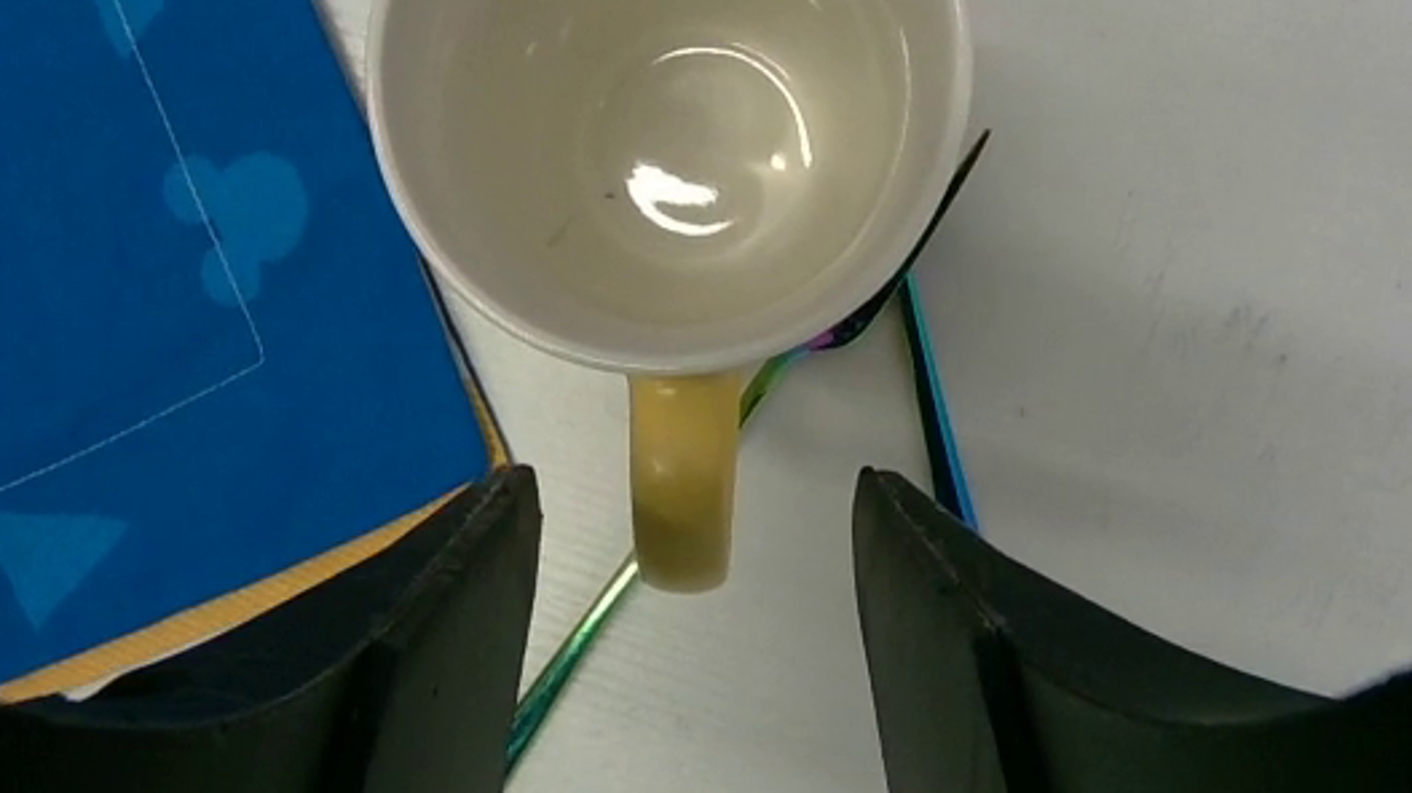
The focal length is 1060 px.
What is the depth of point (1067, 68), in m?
0.232
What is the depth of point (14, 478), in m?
0.250
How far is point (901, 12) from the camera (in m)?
0.146
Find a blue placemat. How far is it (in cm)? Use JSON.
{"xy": [148, 368], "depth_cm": 24.6}
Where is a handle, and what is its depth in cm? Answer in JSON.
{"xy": [684, 421], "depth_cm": 15.0}
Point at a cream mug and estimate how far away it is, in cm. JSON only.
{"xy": [679, 207], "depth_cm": 23.8}
